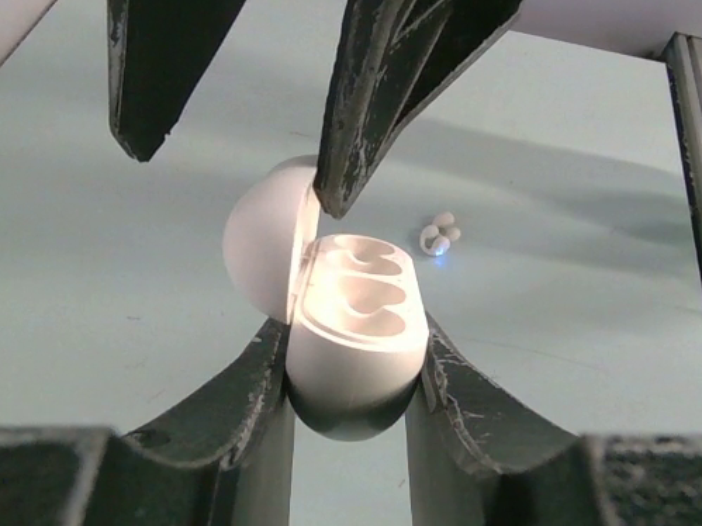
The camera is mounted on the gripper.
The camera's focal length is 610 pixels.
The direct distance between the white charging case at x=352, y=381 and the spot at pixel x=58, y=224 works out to 19.0 inches.
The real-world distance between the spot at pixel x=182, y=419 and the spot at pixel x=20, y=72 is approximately 25.3 inches.
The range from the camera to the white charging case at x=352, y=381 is 3.9 inches.
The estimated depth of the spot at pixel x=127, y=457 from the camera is 1.6 inches.
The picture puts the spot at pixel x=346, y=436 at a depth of 4.3 inches.
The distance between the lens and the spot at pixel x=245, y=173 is 22.0 inches.
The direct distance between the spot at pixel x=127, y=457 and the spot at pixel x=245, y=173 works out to 21.0 inches.
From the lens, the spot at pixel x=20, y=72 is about 23.9 inches away.
